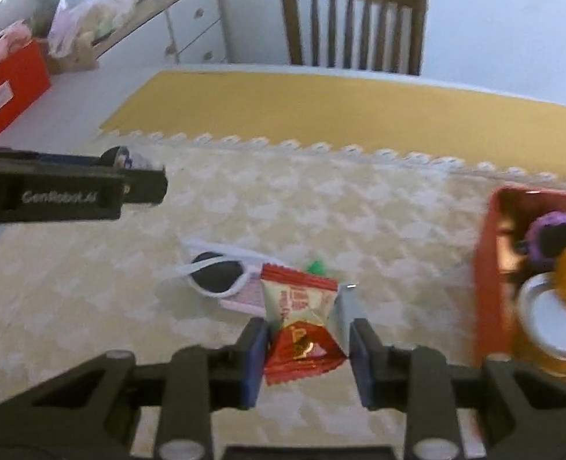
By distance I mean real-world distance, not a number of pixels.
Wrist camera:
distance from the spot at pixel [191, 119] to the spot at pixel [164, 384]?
roughly 485 mm
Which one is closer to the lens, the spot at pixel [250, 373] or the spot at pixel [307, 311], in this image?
the spot at pixel [250, 373]
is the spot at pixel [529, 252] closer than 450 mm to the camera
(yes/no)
yes
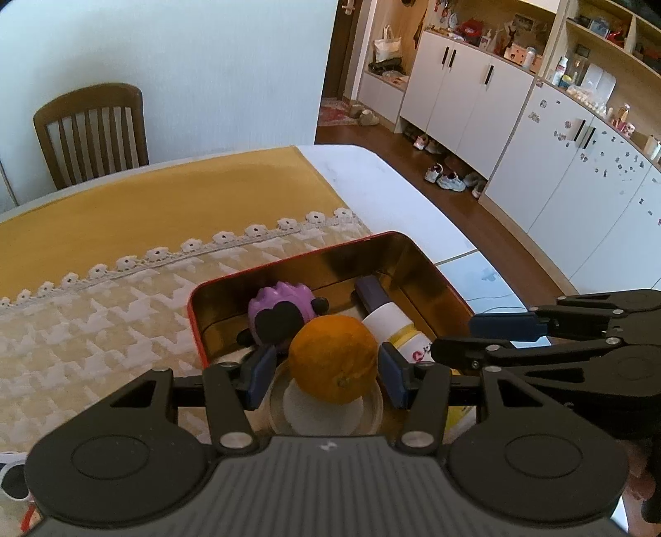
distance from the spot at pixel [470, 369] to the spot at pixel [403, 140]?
roughly 2573 mm
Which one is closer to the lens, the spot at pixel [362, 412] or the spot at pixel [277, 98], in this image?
the spot at pixel [362, 412]
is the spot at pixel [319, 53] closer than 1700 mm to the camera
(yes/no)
yes
